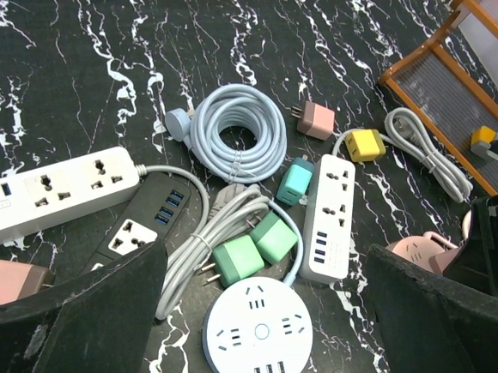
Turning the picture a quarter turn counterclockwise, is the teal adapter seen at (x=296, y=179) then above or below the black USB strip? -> Above.
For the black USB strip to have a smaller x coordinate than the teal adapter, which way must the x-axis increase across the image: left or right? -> Right.
